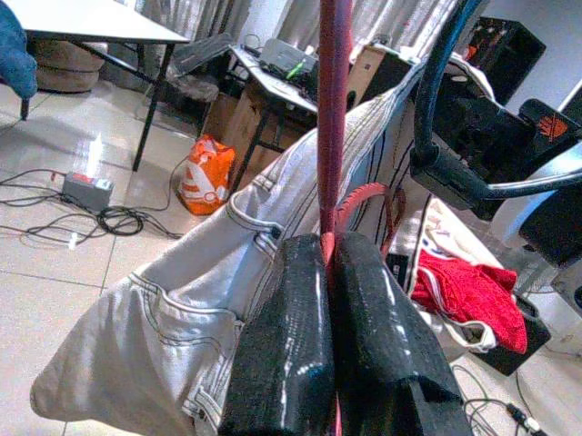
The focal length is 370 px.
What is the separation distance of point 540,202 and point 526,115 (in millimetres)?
46

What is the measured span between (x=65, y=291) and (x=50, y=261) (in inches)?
4.89

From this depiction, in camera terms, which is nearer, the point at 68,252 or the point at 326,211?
the point at 326,211

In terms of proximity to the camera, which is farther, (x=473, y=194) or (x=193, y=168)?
(x=193, y=168)

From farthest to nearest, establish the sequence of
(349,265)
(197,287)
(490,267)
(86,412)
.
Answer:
(490,267), (86,412), (197,287), (349,265)

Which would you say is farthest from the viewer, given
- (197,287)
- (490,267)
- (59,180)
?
(59,180)

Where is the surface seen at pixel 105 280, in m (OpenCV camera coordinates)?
(-0.585, 0.199, 1.143)

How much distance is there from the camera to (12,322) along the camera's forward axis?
0.922 m

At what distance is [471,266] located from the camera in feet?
2.220

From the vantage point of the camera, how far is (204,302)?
300 millimetres

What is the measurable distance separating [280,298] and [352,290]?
1.4 cm

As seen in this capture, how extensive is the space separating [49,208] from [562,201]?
1480 millimetres

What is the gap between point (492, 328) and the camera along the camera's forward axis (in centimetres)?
57.2

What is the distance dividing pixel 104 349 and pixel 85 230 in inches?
42.33

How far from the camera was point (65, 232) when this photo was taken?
1.224m

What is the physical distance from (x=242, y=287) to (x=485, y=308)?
0.475 metres

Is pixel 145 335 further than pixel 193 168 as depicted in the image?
No

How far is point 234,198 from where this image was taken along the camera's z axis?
28.4 cm

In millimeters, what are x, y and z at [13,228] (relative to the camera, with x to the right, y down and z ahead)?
(-874, 38, 1143)

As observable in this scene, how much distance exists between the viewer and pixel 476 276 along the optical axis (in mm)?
648

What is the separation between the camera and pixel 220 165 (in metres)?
1.628

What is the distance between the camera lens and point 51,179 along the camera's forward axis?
1410 mm

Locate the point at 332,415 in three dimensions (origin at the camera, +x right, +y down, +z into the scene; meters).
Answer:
(0.006, 0.032, 0.058)
